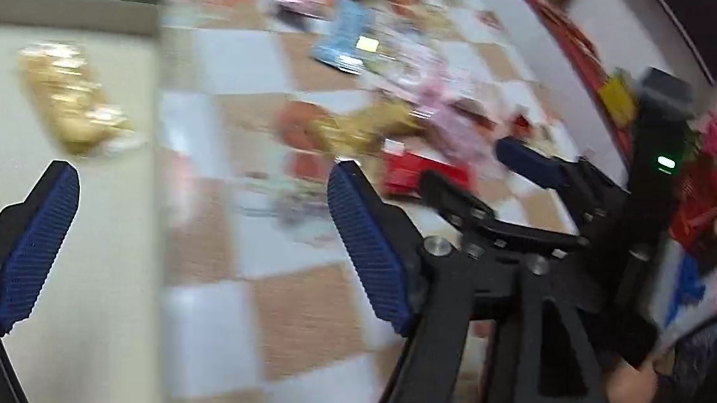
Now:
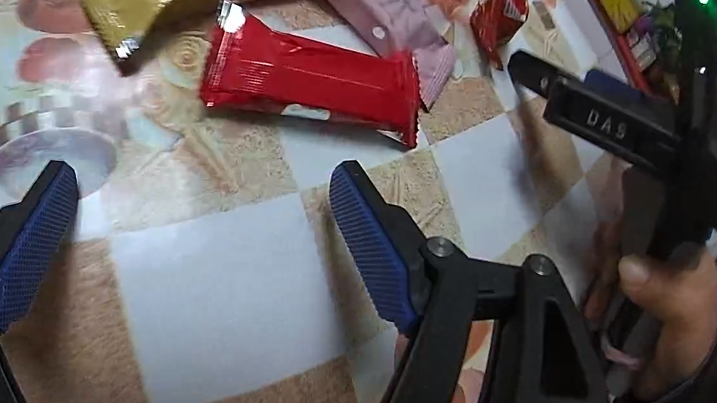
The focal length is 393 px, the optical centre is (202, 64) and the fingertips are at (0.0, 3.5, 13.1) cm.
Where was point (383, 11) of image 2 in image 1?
[457, 142]
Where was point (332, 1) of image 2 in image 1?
[432, 137]
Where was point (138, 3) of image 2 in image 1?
[353, 139]
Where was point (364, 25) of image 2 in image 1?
[446, 150]
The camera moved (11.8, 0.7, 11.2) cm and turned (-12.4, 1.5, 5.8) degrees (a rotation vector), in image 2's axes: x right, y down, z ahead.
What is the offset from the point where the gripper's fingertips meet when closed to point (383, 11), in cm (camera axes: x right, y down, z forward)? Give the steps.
Same point in image 1: (457, 142)
Lens distortion: too large to triangulate
Depth ≈ 15.3 cm
Right of the camera ≈ 7.7 cm
Down from the camera ≈ -2.3 cm
From the fingertips = (right, down, depth) - fingertips = (7.7, -2.3, 15.3) - (0.0, 3.5, 13.1) = (7.7, -5.8, 2.2) cm
Between the fingers? no
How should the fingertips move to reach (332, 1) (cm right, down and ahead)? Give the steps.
Same point in image 1: (432, 137)
Lens distortion: too large to triangulate
Depth ≈ 16.4 cm
Right of the camera ≈ 5.7 cm
Down from the camera ≈ -2.8 cm
From the fingertips = (right, down, depth) - fingertips = (5.7, -2.8, 16.4) - (0.0, 3.5, 13.1) = (5.7, -6.3, 3.3) cm
Between the fingers? no
